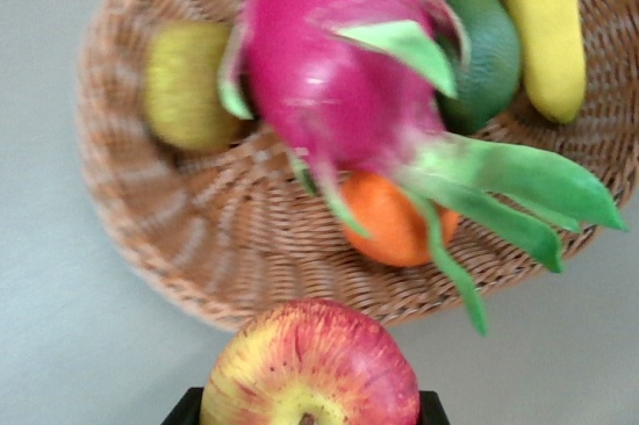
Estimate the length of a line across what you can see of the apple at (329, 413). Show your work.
Actual size ≈ 6.4 cm
Edges: (201, 413), (418, 413)
Apparent size = 418 − 201 = 217 px
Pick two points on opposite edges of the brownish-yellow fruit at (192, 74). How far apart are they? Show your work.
Actual size ≈ 6.4 cm
Edges: (192, 21), (192, 149)
Apparent size = 149 − 21 = 128 px
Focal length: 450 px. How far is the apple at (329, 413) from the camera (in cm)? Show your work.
Depth = focal length × actual size / apparent size = 450 × 6.4 / 217 = 13.3 cm
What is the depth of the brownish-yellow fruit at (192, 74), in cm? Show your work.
Depth = focal length × actual size / apparent size = 450 × 6.4 / 128 = 22.5 cm
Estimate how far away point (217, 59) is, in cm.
22.9
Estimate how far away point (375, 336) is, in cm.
13.4
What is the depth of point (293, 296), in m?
0.263
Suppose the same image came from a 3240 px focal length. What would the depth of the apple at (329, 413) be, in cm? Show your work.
Depth = focal length × actual size / apparent size = 3240 × 6.4 / 217 = 95.6 cm
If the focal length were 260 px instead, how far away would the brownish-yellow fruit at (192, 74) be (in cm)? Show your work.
Depth = focal length × actual size / apparent size = 260 × 6.4 / 128 = 13.0 cm
